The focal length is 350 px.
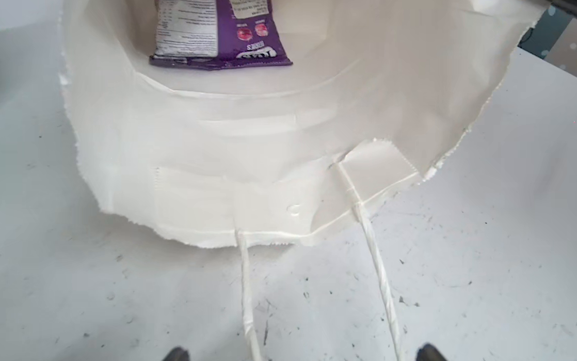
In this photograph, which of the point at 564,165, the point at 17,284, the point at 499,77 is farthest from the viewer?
the point at 564,165

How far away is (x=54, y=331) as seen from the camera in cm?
18.5

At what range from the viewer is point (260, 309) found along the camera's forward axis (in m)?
0.205

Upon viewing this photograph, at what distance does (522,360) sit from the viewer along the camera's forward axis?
0.207 metres

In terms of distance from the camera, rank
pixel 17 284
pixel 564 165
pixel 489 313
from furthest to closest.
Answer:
1. pixel 564 165
2. pixel 489 313
3. pixel 17 284

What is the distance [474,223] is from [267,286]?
168 millimetres

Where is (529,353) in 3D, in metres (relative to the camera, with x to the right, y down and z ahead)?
(0.146, 0.098, 0.210)

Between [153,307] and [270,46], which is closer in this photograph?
[153,307]

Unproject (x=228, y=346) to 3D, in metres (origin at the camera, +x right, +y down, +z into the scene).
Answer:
(-0.032, 0.082, 0.191)

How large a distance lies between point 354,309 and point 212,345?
0.274 ft

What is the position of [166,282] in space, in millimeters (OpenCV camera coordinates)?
(-70, 55, 207)

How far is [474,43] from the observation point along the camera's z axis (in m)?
0.181

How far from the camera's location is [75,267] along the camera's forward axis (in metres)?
0.206

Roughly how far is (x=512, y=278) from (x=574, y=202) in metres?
0.117

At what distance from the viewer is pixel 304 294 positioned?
8.43 inches

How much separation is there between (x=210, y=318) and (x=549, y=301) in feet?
0.733

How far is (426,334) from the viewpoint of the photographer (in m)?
0.209

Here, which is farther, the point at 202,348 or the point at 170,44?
the point at 170,44

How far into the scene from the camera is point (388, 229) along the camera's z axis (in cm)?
25.2

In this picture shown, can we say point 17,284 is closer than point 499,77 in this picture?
No

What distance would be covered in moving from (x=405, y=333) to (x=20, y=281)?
21.8cm

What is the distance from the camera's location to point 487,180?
0.297m

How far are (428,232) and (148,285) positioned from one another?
0.191 m
